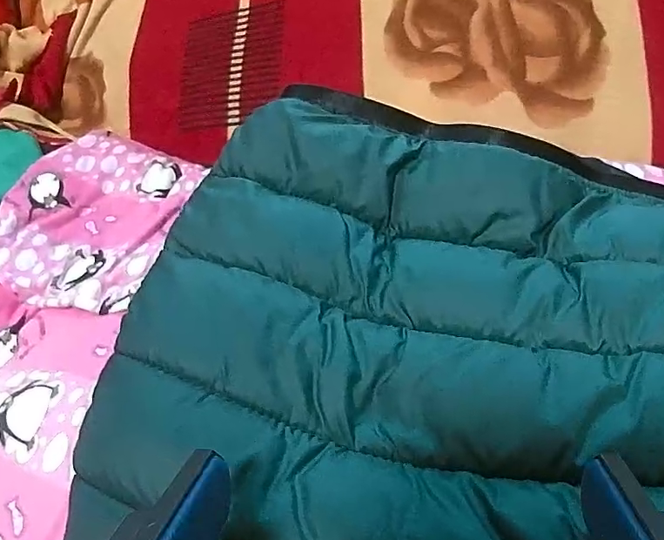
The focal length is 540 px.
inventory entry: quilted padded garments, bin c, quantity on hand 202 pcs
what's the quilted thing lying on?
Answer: it's lying on top of a pink fabric with penguins printed on it.
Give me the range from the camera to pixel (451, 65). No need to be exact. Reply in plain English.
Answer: The camera is 18 inches from pixel (451, 65).
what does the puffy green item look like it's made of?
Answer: shiny padded synthetic fabric, maybe nylon
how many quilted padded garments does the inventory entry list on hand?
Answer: 202 pcs
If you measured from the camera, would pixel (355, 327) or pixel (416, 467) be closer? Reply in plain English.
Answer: Pixel (416, 467), by the look of it.
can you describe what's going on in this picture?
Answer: a dark green quilted padded item with black trim is spread out over a pink penguin-print fabric. behind it there's a red and tan fabric with big brown flowers, and two dark blue gripper tips poke in at the bottom.
